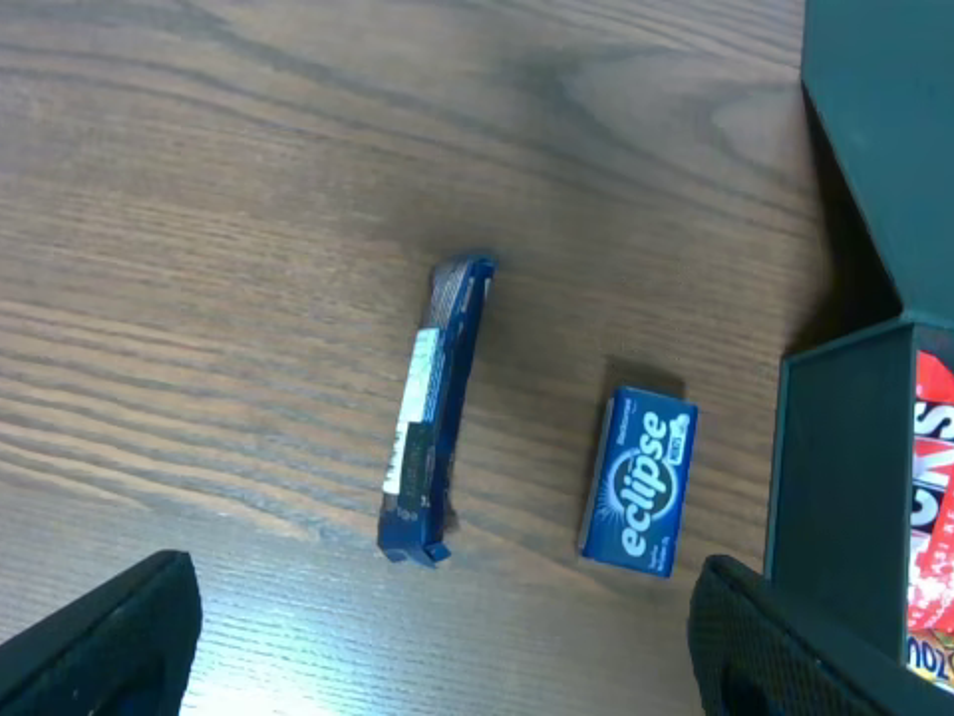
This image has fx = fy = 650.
Q: Hey, is the blue Eclipse gum pack at pixel (631, 526) within 12 centimetres of your fingertips right now? True or false?
A: false
